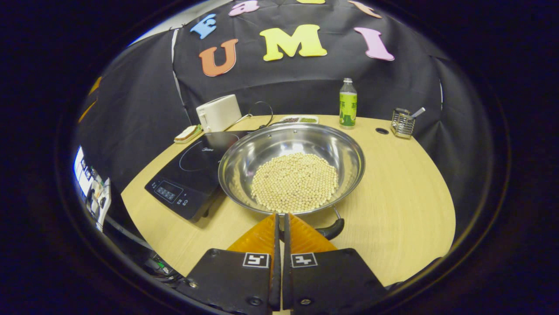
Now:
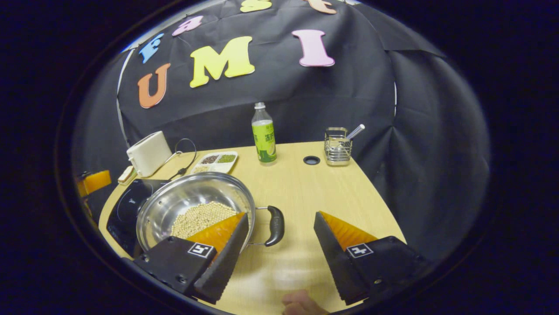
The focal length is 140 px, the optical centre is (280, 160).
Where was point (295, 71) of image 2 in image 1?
[362, 59]
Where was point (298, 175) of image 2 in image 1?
[375, 139]
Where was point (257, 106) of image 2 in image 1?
[345, 80]
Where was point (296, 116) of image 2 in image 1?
[364, 97]
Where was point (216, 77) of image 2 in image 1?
[291, 54]
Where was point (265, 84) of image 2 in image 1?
[337, 66]
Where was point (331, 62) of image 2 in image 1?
[391, 57]
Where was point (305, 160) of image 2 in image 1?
[377, 130]
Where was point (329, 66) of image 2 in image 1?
[390, 60]
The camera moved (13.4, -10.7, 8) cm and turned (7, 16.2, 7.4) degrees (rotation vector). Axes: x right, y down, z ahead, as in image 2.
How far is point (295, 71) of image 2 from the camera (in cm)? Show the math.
Match in image 1: (362, 59)
Lens distortion: too large to triangulate
Depth ≈ 51.9 cm
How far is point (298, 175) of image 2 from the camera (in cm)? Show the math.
Match in image 1: (375, 139)
Lens distortion: too large to triangulate
Depth ≈ 38.9 cm
